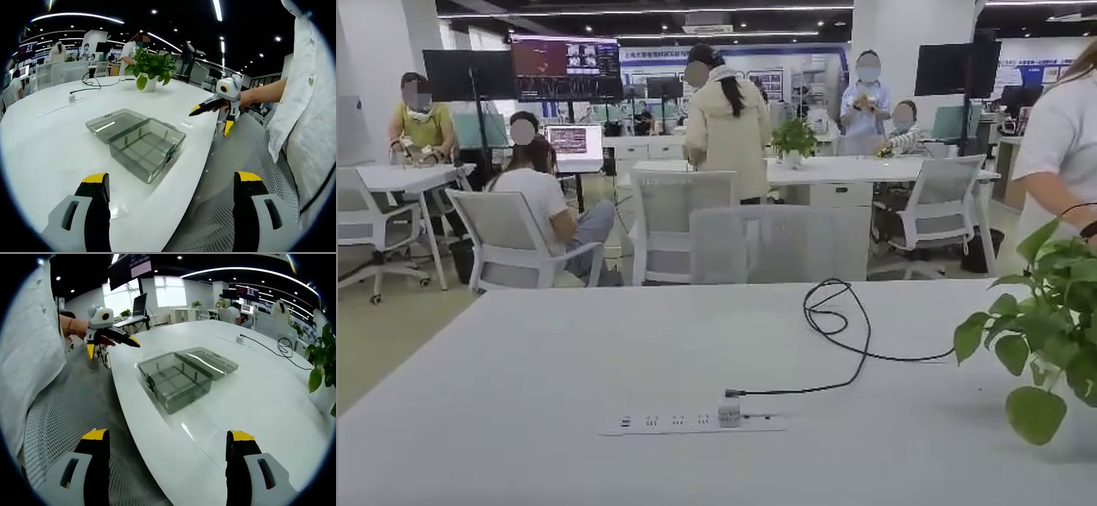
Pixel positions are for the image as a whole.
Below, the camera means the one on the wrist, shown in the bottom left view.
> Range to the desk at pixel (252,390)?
Maybe 9.0 in.
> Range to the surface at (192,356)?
Maybe 13.3 in.
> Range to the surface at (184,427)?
Maybe 7.5 in.
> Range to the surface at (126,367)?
Maybe 15.1 in.
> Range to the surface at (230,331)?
Maybe 26.2 in.
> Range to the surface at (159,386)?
Maybe 11.0 in.
